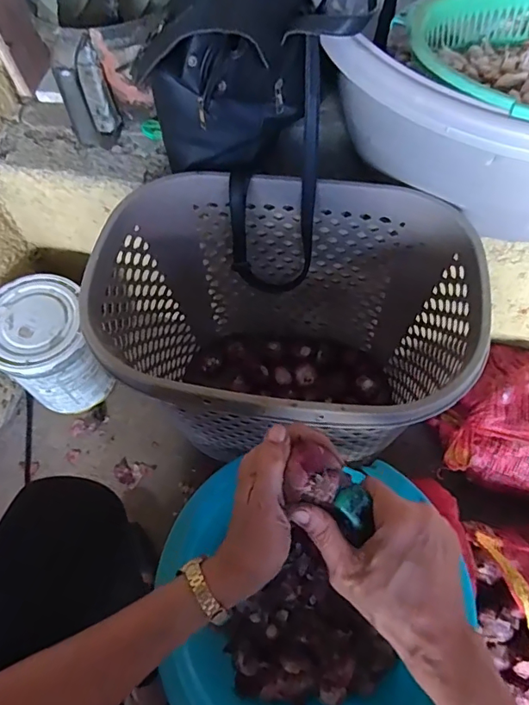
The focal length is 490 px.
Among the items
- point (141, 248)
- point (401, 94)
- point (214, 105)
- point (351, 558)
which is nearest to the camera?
point (351, 558)

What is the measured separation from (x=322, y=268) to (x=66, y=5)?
50.6 cm

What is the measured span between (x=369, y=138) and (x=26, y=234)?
23.45 inches

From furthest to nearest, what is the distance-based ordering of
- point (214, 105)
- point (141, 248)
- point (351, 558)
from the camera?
point (141, 248)
point (214, 105)
point (351, 558)

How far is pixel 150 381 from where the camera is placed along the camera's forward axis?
516mm

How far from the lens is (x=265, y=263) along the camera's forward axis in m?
0.792

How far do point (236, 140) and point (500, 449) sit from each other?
23.71 inches

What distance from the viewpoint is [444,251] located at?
2.008 ft

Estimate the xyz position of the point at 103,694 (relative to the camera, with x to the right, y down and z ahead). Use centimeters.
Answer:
(-10.6, 22.6, 32.4)

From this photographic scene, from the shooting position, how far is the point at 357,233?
0.689 meters

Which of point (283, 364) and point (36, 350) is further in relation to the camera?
point (283, 364)

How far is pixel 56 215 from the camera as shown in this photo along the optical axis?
2.608 feet

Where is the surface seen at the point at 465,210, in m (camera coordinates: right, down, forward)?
(0.238, -0.168, 0.580)

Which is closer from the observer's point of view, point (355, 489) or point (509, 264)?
point (355, 489)

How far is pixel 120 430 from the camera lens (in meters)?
0.904

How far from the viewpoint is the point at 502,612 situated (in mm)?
675

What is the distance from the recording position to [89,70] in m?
0.659

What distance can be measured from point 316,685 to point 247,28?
81.6 centimetres

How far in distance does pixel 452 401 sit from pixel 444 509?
0.894 ft

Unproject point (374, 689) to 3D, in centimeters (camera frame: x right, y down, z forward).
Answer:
(15.0, 46.2, 67.1)

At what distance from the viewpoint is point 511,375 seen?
78.2cm

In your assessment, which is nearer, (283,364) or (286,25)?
(286,25)

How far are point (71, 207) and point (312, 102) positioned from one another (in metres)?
0.416
